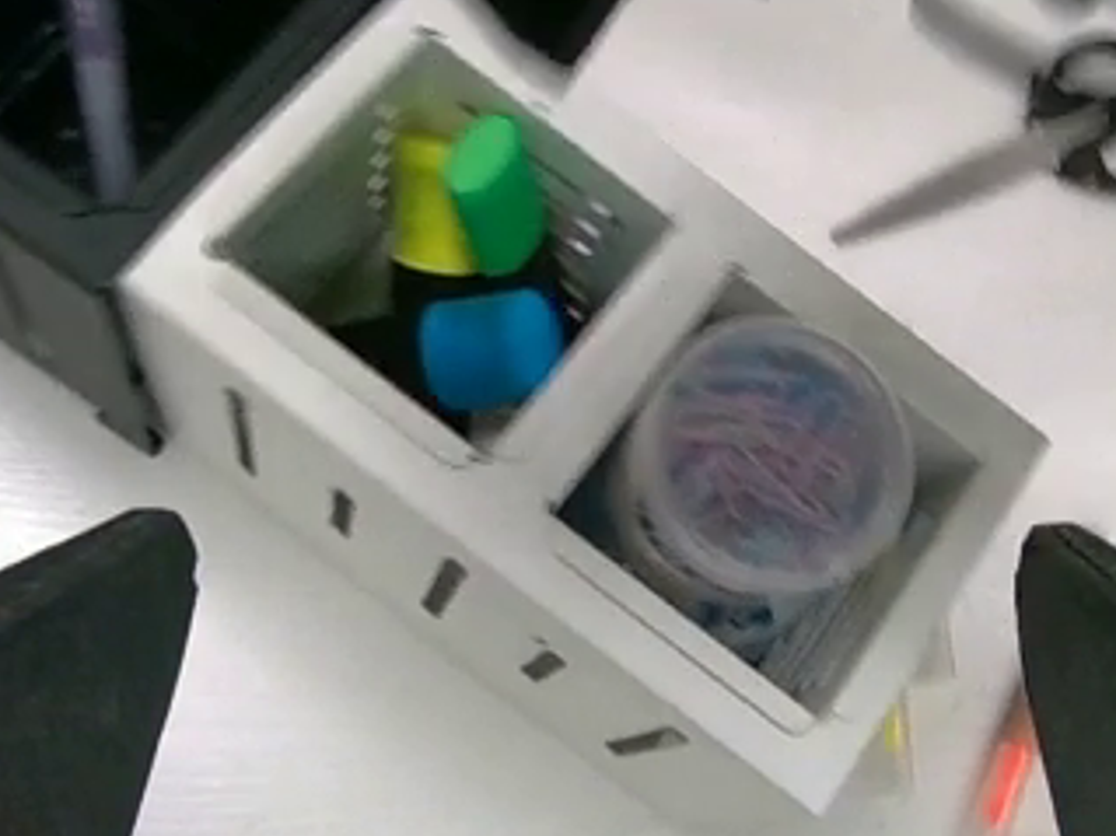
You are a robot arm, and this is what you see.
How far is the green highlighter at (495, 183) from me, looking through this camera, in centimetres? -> The camera is 31.5 centimetres from the green highlighter at (495, 183).
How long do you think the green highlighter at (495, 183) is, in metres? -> About 0.038 metres.
